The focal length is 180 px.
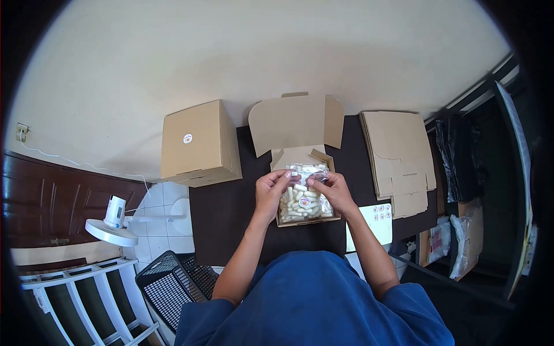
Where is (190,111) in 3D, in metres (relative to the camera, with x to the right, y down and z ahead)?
(-0.248, -0.216, 0.463)

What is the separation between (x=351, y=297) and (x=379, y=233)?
44.3 cm

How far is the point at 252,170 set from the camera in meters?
0.64

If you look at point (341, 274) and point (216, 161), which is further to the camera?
point (216, 161)

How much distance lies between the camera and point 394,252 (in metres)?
1.12

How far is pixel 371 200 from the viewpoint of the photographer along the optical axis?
59.8cm

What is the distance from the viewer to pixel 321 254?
16.46 inches

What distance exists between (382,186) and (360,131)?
0.23m

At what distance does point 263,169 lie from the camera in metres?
0.64

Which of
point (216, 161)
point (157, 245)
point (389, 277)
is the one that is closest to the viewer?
point (389, 277)

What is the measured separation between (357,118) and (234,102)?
19.08 inches

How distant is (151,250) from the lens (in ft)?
4.37

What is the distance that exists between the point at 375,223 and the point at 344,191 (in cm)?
33.0

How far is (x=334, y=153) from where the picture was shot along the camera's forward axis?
63.8 centimetres

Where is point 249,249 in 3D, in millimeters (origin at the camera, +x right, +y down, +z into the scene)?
(-55, 150, 382)

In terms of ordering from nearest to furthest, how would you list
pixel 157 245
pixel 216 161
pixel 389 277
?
1. pixel 389 277
2. pixel 216 161
3. pixel 157 245

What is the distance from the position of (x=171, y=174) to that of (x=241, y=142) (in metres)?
0.30

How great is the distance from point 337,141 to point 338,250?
39.5 centimetres

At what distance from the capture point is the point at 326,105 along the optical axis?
1.714ft

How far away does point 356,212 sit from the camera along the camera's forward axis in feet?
1.23

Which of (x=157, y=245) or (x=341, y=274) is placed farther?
(x=157, y=245)

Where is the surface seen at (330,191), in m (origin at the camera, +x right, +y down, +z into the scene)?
(0.128, 0.019, 0.381)
